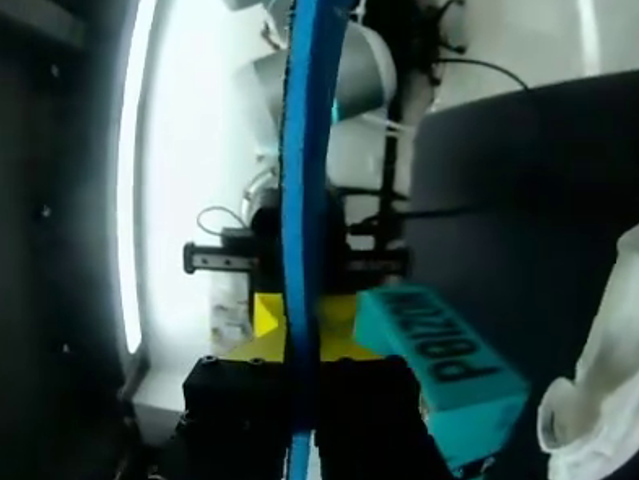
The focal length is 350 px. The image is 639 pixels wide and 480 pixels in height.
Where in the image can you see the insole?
(304, 121)

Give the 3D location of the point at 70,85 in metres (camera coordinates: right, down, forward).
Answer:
(-2.312, -1.352, 2.323)

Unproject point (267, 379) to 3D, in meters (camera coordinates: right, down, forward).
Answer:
(-0.012, 0.035, 0.080)

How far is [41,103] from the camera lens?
6.892 feet

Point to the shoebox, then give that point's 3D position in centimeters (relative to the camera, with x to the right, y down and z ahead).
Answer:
(443, 365), at (17.5, 18.2, 44.5)

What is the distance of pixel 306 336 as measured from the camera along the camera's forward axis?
0.091 metres

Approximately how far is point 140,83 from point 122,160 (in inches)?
29.17

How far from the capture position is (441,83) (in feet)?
7.101

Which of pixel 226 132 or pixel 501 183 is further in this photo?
pixel 226 132

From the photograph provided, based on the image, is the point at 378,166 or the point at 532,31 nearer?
the point at 532,31

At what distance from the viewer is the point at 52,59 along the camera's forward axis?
79.54 inches

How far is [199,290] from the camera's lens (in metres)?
3.254

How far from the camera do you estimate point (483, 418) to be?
36.8 centimetres

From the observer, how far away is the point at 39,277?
2471 millimetres

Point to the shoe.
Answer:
(621,350)

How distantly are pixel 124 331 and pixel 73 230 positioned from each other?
1080 mm

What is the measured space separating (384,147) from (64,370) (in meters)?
4.033

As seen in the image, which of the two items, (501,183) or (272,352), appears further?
(501,183)

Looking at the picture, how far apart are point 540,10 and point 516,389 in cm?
158.8

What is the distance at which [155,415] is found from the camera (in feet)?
9.906
